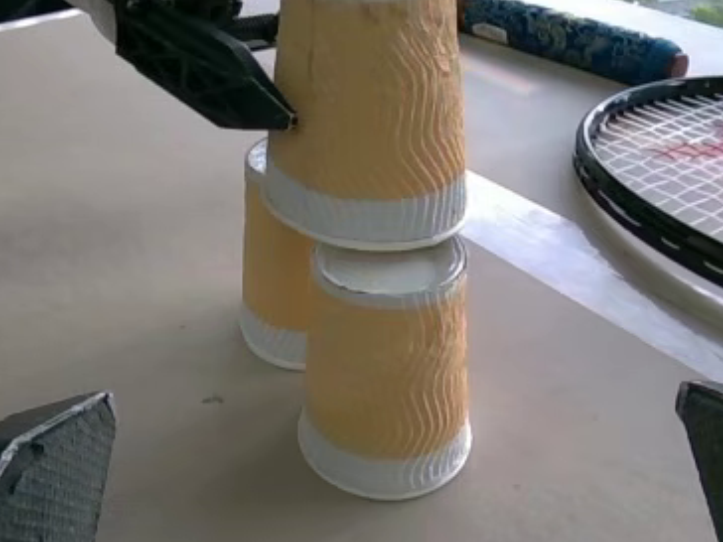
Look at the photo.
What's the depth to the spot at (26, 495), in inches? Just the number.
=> 2.9
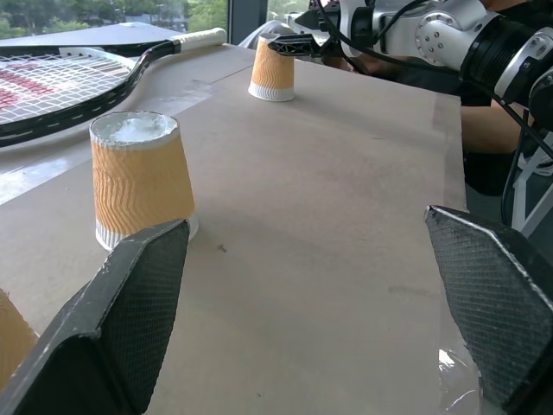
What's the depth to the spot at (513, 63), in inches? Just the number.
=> 12.5
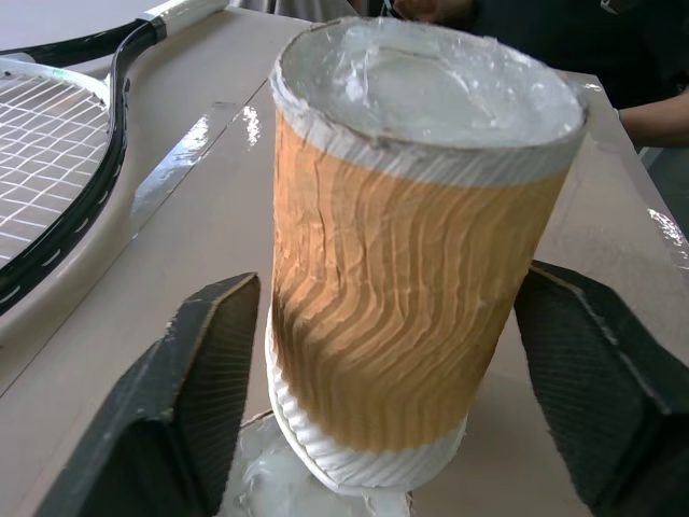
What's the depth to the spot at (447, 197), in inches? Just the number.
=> 2.5
